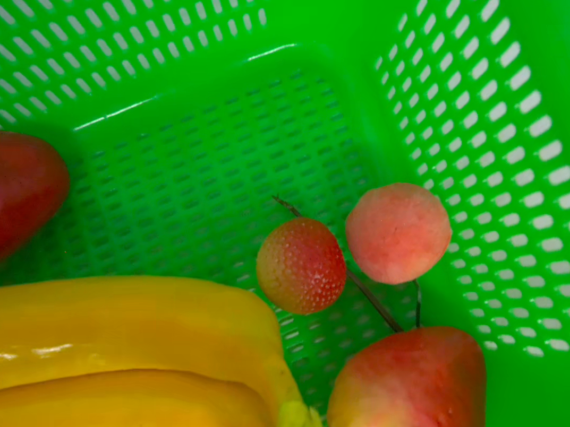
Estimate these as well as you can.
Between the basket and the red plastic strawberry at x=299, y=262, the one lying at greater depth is the basket.
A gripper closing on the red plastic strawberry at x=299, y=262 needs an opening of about 3.5 centimetres.
